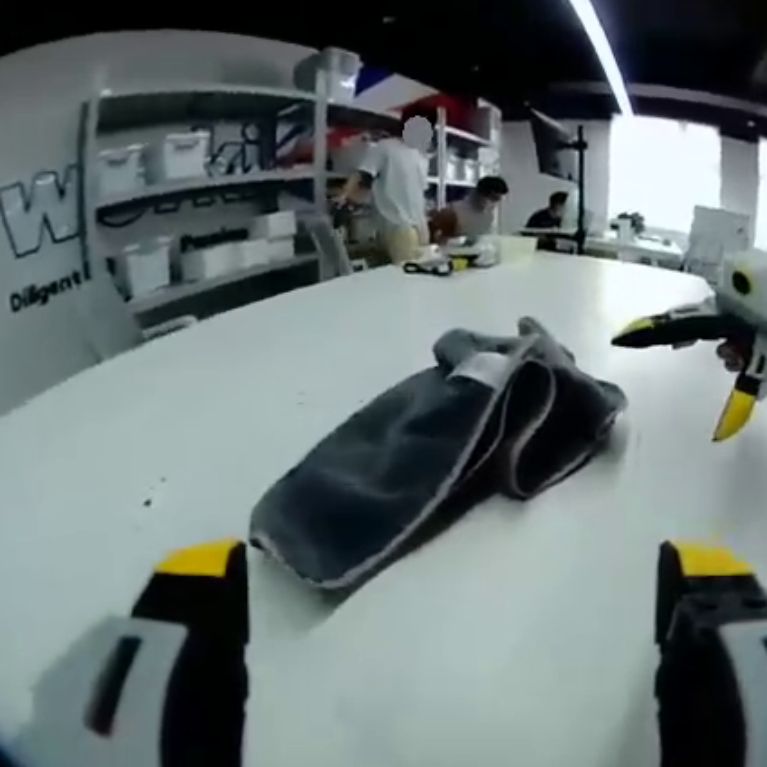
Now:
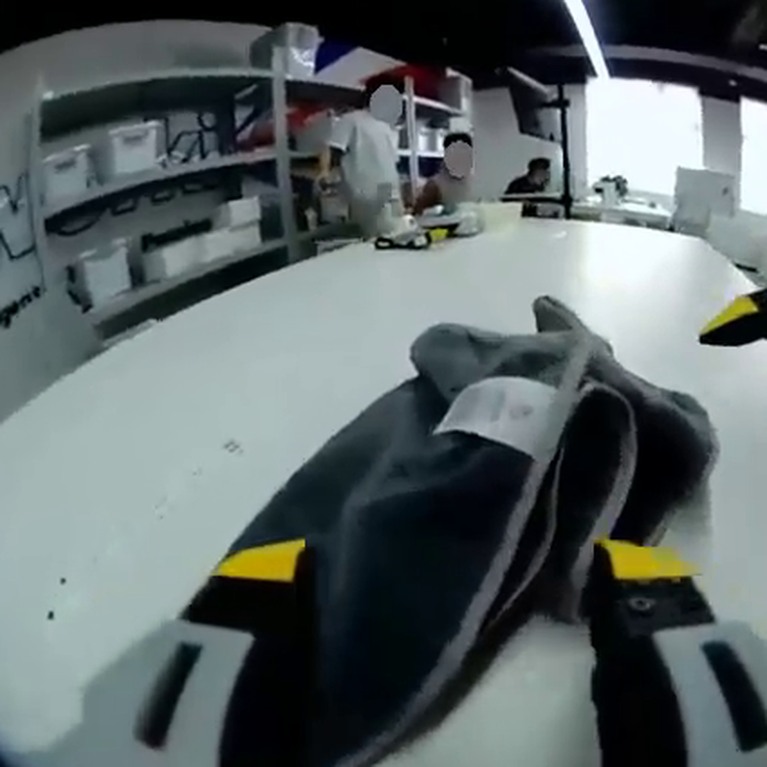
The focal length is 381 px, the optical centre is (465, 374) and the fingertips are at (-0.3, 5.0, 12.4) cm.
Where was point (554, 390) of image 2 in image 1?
[508, 358]
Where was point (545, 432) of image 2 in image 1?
[501, 377]
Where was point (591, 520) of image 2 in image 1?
[522, 428]
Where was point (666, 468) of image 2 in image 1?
[578, 417]
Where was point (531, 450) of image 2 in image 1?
[494, 384]
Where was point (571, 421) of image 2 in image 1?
[515, 374]
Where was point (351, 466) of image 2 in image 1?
[393, 410]
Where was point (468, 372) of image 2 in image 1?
[467, 355]
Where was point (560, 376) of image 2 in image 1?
[514, 352]
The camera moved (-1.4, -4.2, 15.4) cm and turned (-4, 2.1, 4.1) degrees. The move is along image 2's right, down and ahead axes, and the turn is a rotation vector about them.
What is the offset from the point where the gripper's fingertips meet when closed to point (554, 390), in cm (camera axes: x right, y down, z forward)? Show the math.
Same point in image 1: (508, 358)
Lens distortion: small
With the camera's turn undone = (508, 358) rotated by (4, -2.1, -4.1) degrees = (492, 329)
Parallax in x = 492 − 554 = -62 px
Pixels from centre = 492 − 465 = 27 px
Depth = (focal length × move right − pixels from centre × move ahead) / parallax = (381 × (-1.4) − 27 × 15.4) / (-62) = (-533.4 − 415.8) / (-62) = -949.2 / (-62) = 15.3 cm
Right of the camera = (x − centre x) × depth / focal length = (554 − 465) × 15.3 / 381 = 3.6 cm
Down from the camera = (y − centre y) × depth / focal length = (390 − 374) × 15.3 / 381 = 0.6 cm
From the fingertips = (right, down, depth) − fingertips = (3.6, 0.6, 15.3) − (-0.3, 5.0, 12.4) = (3.9, -4.4, 2.9) cm
Between the fingers? no
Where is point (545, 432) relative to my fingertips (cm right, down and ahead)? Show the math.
Same point in image 1: (501, 377)
Lens distortion: small
With the camera's turn undone = (501, 377) rotated by (4, -2.1, -4.1) degrees = (486, 348)
Parallax in y = 348 − 432 = -84 px
Pixels from centre = 348 − 374 = -26 px
Depth = (focal length × move down − pixels from centre × move ahead) / parallax = (381 × (-4.2) − (-26) × 15.4) / (-84) = (-1600.2 − (-400.4)) / (-84) = -1199.8 / (-84) = 14.3 cm
Right of the camera = (x − centre x) × depth / focal length = (545 − 465) × 14.3 / 381 = 3.0 cm
Down from the camera = (y − centre y) × depth / focal length = (432 − 374) × 14.3 / 381 = 2.2 cm
From the fingertips = (right, down, depth) − fingertips = (3.0, 2.2, 14.3) − (-0.3, 5.0, 12.4) = (3.3, -2.8, 1.9) cm
Between the fingers? no
